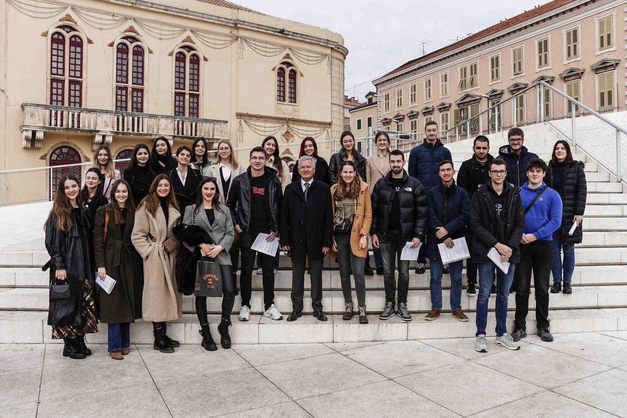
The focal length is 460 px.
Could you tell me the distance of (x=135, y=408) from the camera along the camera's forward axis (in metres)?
3.43

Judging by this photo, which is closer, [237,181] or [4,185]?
[237,181]

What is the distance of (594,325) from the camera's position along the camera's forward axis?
5430mm

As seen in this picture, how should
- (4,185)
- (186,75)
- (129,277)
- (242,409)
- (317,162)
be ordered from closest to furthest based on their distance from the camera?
1. (242,409)
2. (129,277)
3. (317,162)
4. (4,185)
5. (186,75)

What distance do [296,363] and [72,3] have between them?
2010cm

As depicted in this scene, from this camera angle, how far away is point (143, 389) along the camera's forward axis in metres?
3.78

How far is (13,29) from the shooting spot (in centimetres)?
1769

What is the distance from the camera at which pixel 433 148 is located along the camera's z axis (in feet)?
21.0

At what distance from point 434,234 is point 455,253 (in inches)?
13.2

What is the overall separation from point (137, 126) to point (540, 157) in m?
16.1

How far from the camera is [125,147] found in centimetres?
2003

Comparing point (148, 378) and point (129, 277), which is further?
point (129, 277)

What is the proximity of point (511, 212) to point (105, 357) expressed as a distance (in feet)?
14.5

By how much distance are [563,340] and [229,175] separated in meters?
4.38

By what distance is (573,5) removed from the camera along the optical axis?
25.7m

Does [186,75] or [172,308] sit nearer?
[172,308]

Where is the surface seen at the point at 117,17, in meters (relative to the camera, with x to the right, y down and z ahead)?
(-8.49, -8.29, 19.75)

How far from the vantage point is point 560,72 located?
2708 centimetres

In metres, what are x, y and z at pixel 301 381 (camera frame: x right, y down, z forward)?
(-0.10, 1.49, 3.93)

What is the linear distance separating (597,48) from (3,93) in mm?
28844

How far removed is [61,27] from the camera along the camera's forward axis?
61.6ft

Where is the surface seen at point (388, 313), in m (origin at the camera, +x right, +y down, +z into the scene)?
(0.89, 1.24, 5.39)

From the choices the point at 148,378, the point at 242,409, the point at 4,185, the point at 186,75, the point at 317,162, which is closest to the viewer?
the point at 242,409
